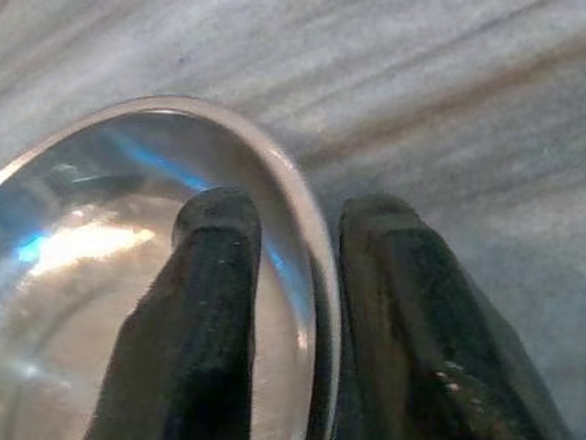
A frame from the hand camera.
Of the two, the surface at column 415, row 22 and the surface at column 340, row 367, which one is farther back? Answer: the surface at column 415, row 22
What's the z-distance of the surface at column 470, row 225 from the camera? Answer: 11.1 cm
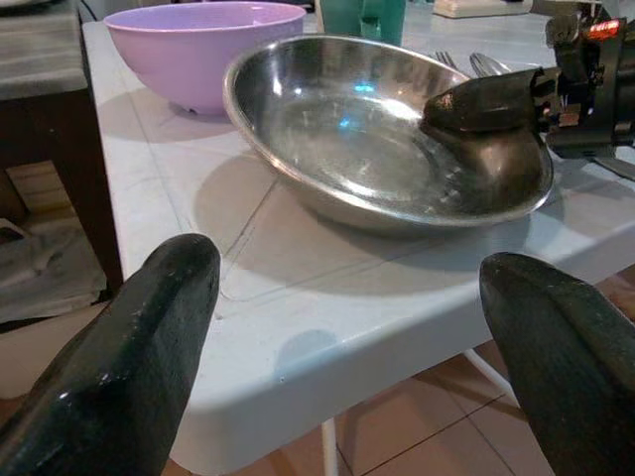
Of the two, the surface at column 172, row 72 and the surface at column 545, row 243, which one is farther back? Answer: the surface at column 172, row 72
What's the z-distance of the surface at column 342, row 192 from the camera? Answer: 14.8 cm
